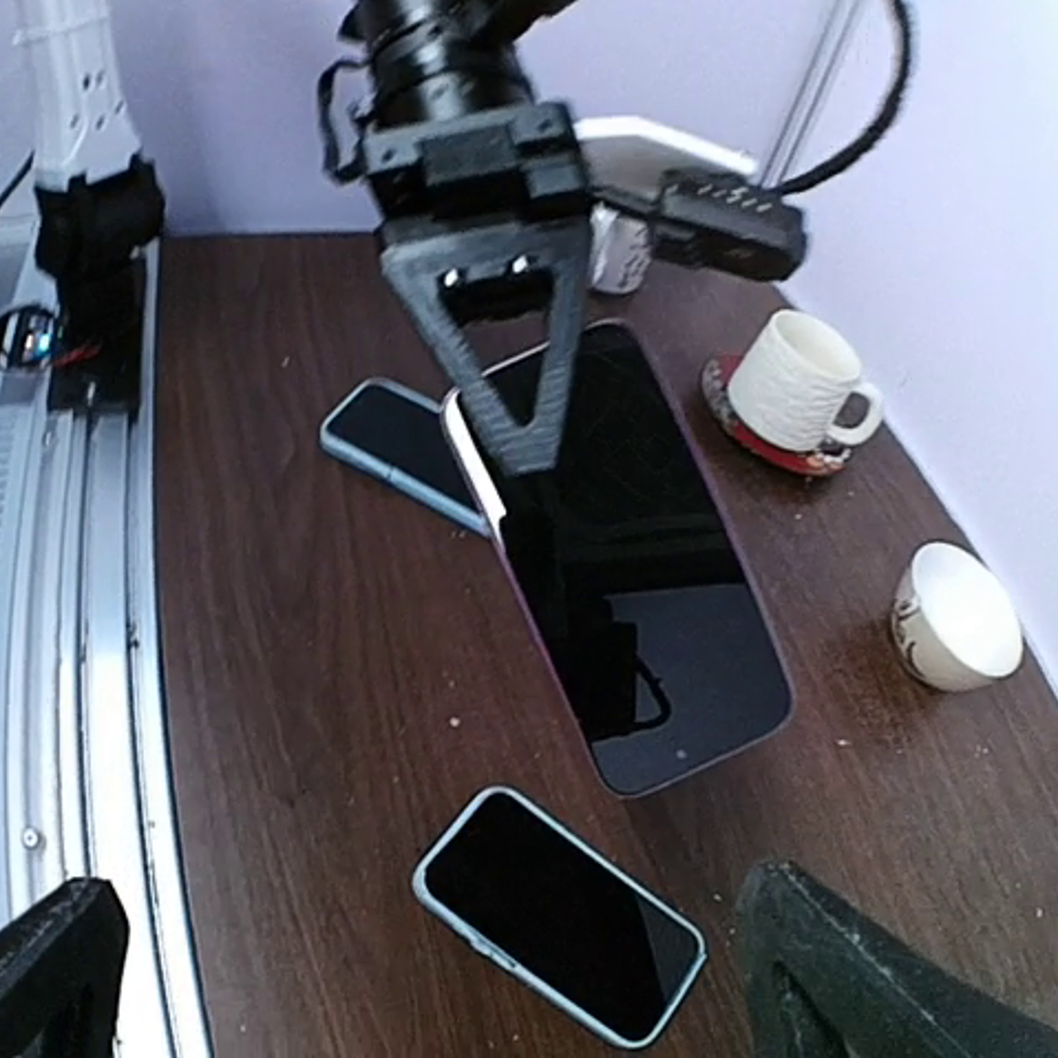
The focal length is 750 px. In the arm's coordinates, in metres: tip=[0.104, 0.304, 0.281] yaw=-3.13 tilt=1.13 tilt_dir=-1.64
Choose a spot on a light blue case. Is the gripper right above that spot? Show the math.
Light blue case: at (460, 926)
Where the gripper would land: (326, 1016)
Gap right in the picture ≈ 0.063 m
Gap up in the picture ≈ 0.046 m
Picture right, in the arm's axes = (cos(yaw), sin(yaw)) = (cos(-3.13), sin(-3.13)) = (-1.000, -0.012)
Picture up, in the arm's axes = (-sin(yaw), cos(yaw)) = (0.012, -1.000)
Move = gap right × picture right + gap up × picture up = 0.063 × (-1.000, -0.012) + 0.046 × (0.012, -1.000) = (-0.062, -0.047) m
Goal = tip + move = (0.104, 0.304) + (-0.062, -0.047) = (0.042, 0.257) m
Distance to move = √((-0.062)² + (-0.047)²) = 0.078 m
Lined up (within 0.02 m)? 0.078 ≥ 0.02, so no
